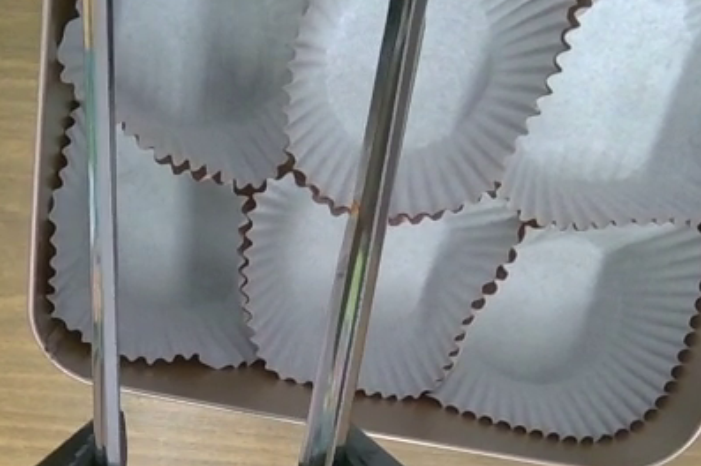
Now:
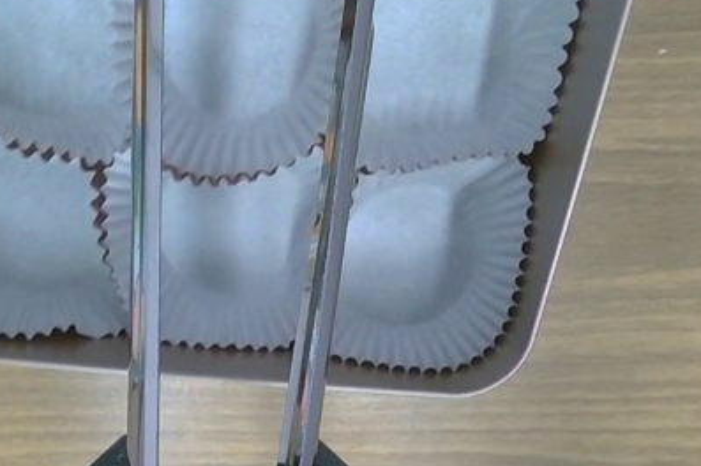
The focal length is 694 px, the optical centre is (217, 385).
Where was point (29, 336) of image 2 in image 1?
[149, 360]
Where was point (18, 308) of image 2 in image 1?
[137, 329]
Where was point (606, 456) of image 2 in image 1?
out of view
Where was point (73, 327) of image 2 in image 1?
[196, 356]
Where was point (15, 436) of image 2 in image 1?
hidden
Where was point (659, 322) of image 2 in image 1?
out of view
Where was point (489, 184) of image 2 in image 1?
[654, 248]
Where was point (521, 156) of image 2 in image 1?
out of view
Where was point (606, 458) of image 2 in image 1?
out of view
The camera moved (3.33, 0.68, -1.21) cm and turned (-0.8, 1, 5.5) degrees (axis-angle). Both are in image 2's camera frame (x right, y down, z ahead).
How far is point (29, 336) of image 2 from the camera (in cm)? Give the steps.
In image 1: (149, 360)
Lens distortion: small
Corrected for the turn = (149, 360) rotated by (0.8, -1, -5.5) degrees = (134, 357)
Parallax in x = 134 - 29 = 105 px
Pixels from centre = 134 - 217 = -83 px
Depth = (focal length * move right - pixels from centre * move ahead) / parallax = (694 * 3.33 - (-83) * (-1.21)) / 105 = (2311.02 - 100.43) / 105 = 2210.59 / 105 = 21.1 cm
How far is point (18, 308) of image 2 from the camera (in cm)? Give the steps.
In image 1: (137, 329)
Lens distortion: small
Corrected for the turn = (137, 329) rotated by (0.8, -1, -5.5) degrees = (119, 328)
Parallax in x = 119 - 18 = 101 px
Pixels from centre = 119 - 217 = -98 px
Depth = (focal length * move right - pixels from centre * move ahead) / parallax = (694 * 3.33 - (-98) * (-1.21)) / 101 = (2311.02 - 118.58) / 101 = 2192.44 / 101 = 21.7 cm
